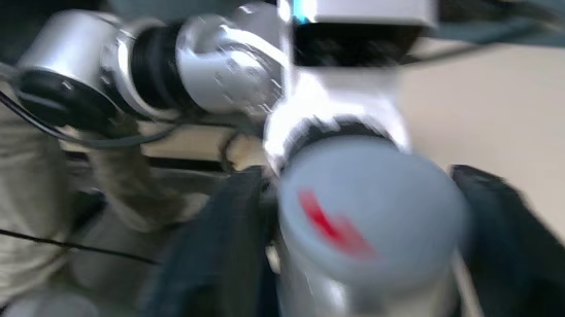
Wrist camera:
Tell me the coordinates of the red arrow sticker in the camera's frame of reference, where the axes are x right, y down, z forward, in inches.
0.1, 0.7, 4.0
